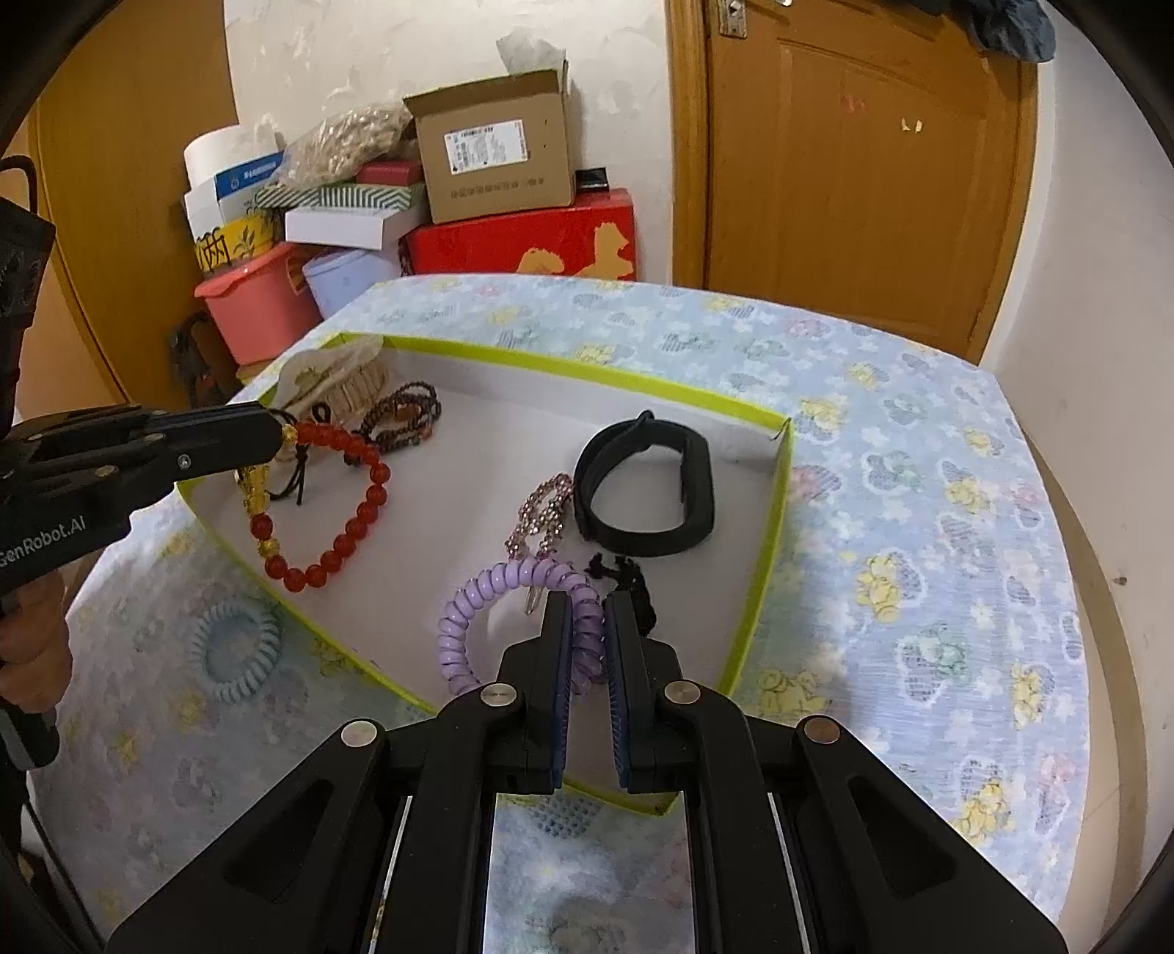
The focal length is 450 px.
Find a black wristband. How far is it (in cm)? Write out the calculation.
Position in the image: (625, 439)
Edges: (573, 490), (712, 478)
Size in the image = √((712 − 573)² + (490 − 478)²) = 140 px
True size ≈ 5.3 cm
Depth = focal length × true size / size in the image = 450 × 5.3 / 140 = 17.0 cm
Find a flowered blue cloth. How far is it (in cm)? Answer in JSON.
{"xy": [919, 610], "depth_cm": 13.8}
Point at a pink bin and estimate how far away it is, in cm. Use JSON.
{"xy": [263, 306], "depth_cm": 62.1}
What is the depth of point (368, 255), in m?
0.608
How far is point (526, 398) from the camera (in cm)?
22.6
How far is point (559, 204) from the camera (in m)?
0.638
